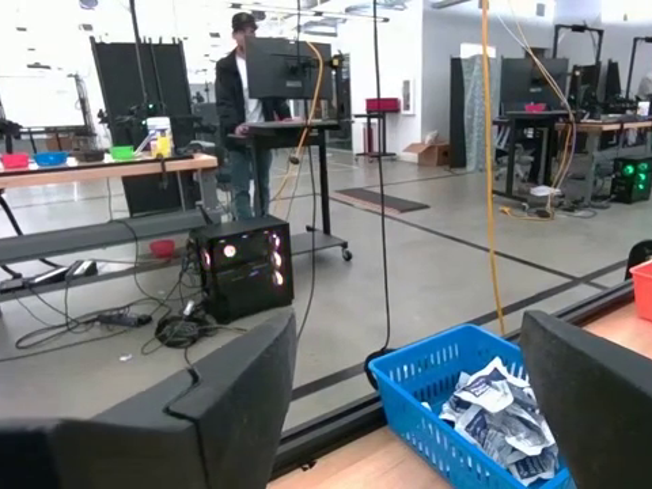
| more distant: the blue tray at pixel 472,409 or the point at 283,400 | The blue tray at pixel 472,409. |
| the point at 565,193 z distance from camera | 3.56 m. |
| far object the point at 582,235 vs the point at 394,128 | The point at 394,128. |
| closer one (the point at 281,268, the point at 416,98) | The point at 281,268. |
